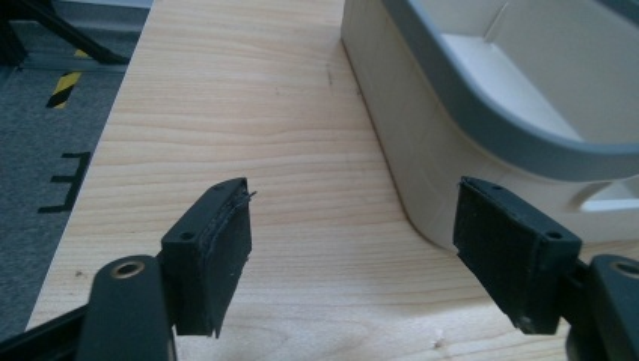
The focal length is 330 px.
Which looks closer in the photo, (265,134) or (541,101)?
(265,134)

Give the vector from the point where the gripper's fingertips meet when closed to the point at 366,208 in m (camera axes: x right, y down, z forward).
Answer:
(0.018, 0.008, 0.075)

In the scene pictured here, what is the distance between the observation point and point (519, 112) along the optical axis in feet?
0.90

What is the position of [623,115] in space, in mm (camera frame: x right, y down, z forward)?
(218, -47, 233)

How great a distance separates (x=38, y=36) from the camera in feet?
3.64

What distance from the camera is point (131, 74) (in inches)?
9.04

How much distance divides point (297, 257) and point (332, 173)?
0.06 m

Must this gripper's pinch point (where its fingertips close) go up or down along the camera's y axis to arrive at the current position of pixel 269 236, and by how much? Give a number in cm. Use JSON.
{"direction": "down", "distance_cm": 2.1}

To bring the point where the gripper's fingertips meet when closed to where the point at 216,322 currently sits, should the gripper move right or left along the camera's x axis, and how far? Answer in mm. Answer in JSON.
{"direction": "left", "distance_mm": 33}

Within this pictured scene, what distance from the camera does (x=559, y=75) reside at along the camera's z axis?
10.96 inches

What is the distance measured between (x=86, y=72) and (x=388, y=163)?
4.127ft

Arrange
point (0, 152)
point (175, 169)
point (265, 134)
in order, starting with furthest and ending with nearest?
1. point (0, 152)
2. point (265, 134)
3. point (175, 169)

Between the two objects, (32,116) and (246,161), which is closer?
(246,161)

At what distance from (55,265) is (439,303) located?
0.18m

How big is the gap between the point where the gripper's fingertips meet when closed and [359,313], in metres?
0.07

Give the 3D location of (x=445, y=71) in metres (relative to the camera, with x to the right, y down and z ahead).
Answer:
(0.050, -0.044, 0.131)

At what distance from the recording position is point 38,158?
0.86 meters

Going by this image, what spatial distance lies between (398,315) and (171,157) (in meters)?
0.15

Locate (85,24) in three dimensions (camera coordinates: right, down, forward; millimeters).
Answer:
(-900, -600, 1244)

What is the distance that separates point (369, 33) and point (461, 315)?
0.608ft

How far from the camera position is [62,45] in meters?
1.15

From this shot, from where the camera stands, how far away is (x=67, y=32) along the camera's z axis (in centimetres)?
103.9

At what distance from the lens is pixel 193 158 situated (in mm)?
191

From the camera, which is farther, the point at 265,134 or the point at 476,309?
the point at 265,134

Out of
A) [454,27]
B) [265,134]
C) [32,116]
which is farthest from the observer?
[32,116]

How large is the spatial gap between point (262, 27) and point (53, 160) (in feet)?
2.84

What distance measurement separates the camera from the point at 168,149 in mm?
192
